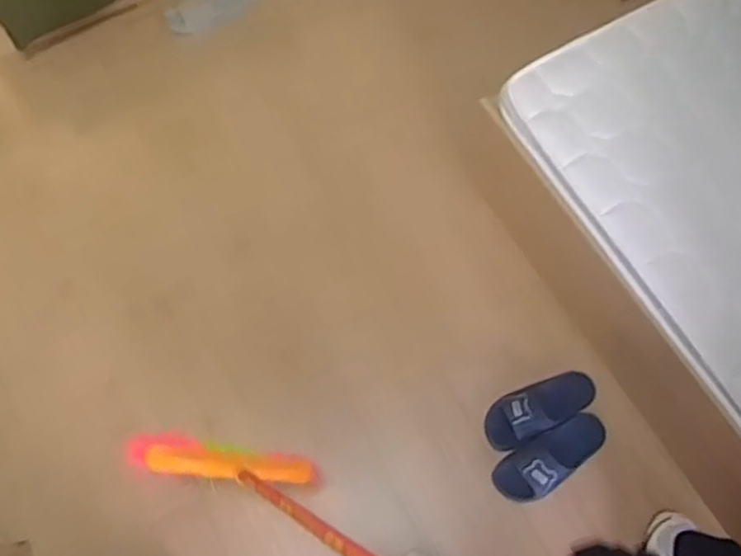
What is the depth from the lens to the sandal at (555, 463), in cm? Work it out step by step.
Edges: (500, 493), (603, 424)
Real size across the line of sight ≈ 28.5 cm
Apparent size = √((603 − 500)² + (493 − 424)²) = 124 px
Focal length ≈ 660 px
Distance from the camera = focal length × real size / apparent size = 660 × 28.5 / 124 = 151.7 cm
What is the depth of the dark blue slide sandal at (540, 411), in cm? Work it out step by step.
Edges: (486, 436), (591, 379)
Real size across the line of sight ≈ 28.4 cm
Apparent size = √((591 − 486)² + (436 − 379)²) = 119 px
Distance from the camera = focal length × real size / apparent size = 660 × 28.4 / 119 = 157.5 cm
